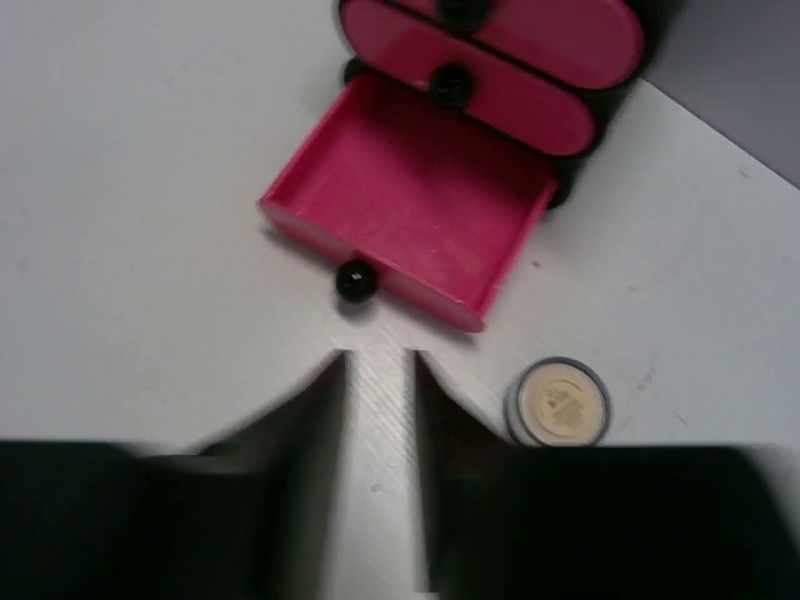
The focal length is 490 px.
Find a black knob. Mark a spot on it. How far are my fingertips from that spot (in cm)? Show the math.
Where the fingertips would meet: at (379, 362), depth ≈ 14.9 cm
Black knob: at (356, 278), depth ≈ 31.9 cm
Forward = object depth − fingertip depth = 31.9 − 14.9 = 17.0 cm
Right of the fingertips ≈ -2.2 cm
Down from the fingertips ≈ -3.6 cm
Straight-line distance = √(forward² + right² + down²) = √(17.0² + (-2.2)² + (-3.6)²) = 17.5 cm
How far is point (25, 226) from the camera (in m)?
0.36
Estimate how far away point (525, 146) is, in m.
0.33
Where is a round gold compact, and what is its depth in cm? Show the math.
Location: (556, 406)
Opposite edges: (506, 401), (609, 401)
Apparent span = 609 − 506 = 103 px
True span ≈ 6.3 cm
Distance from the camera = focal length × true span ÷ apparent span = 490 × 6.3 ÷ 103 = 30.0 cm
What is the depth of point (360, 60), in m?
0.35
